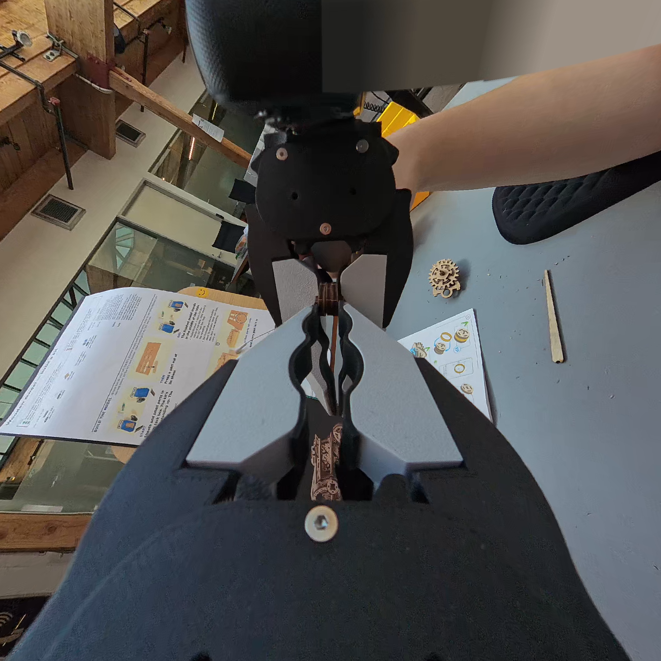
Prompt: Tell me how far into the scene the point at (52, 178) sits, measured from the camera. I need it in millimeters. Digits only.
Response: 3891

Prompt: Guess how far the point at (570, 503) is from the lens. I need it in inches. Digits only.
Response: 8.9

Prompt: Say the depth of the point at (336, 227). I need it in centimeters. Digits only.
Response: 14.5

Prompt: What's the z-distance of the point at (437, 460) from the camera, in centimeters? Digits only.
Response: 6.4

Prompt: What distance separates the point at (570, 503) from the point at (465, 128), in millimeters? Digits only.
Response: 311

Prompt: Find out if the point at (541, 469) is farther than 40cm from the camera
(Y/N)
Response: N.

